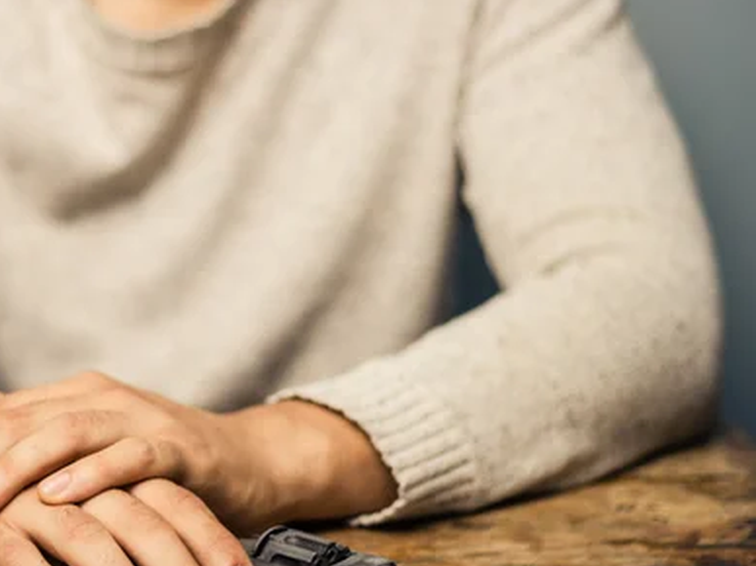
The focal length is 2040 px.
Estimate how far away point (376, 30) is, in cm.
117.0
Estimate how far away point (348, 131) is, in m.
1.163
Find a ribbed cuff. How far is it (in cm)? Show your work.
Pixel: (403, 438)
Edges: (340, 375), (471, 508)
Apparent size = sqrt((471 - 340)^2 + (508 - 375)^2) = 187 px
Physical size: about 8.4 cm
Depth = focal length * physical size / apparent size = 2040 * 8.4 / 187 = 91.6 cm
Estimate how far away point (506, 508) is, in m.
0.951
